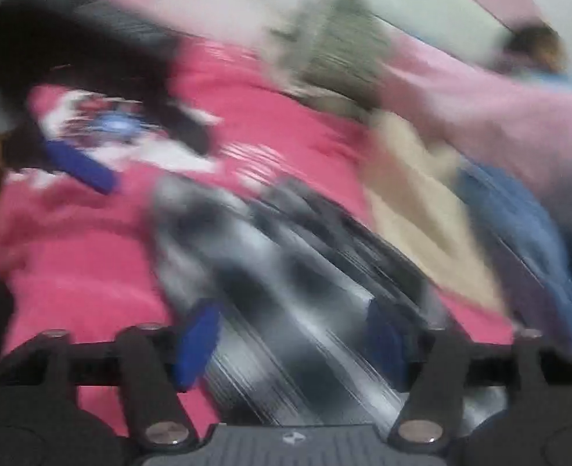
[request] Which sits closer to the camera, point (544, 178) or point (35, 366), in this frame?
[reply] point (35, 366)
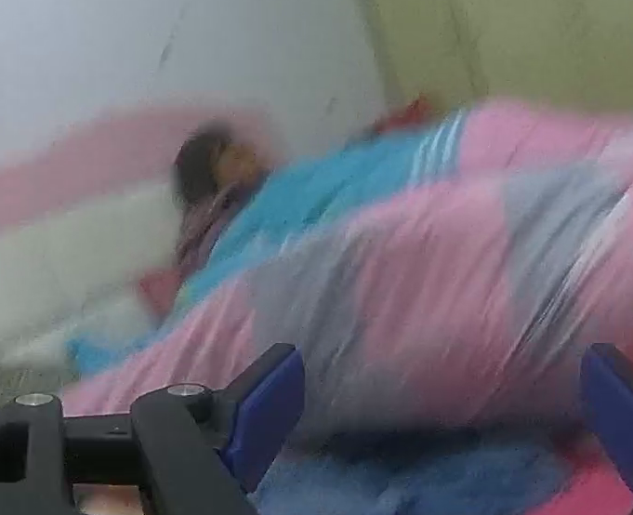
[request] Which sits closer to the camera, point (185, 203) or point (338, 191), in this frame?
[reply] point (338, 191)
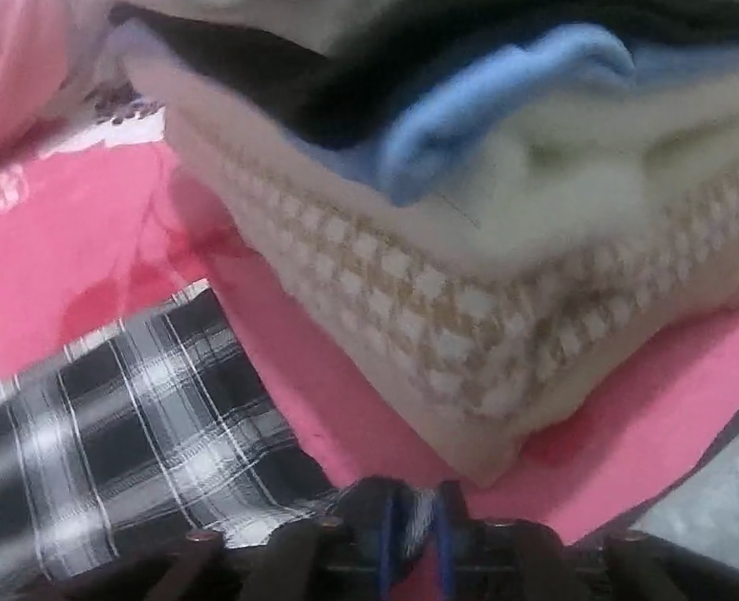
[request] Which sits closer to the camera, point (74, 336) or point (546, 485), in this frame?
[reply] point (546, 485)
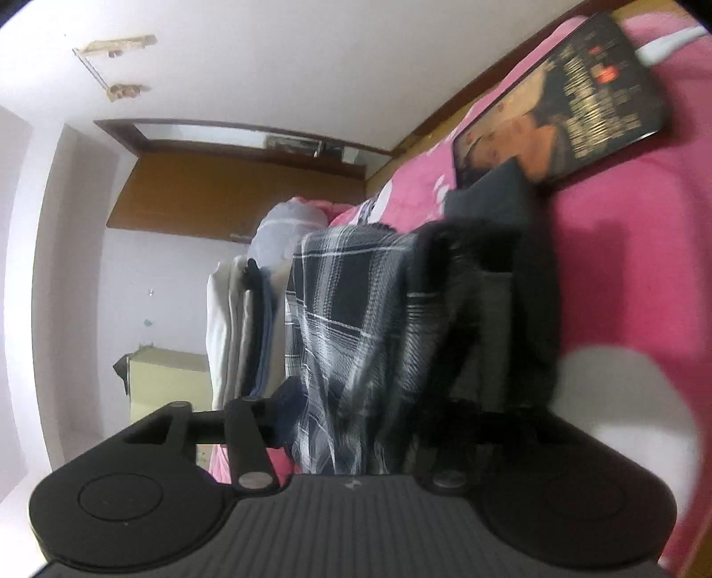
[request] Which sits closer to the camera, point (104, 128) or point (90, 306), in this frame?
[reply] point (104, 128)
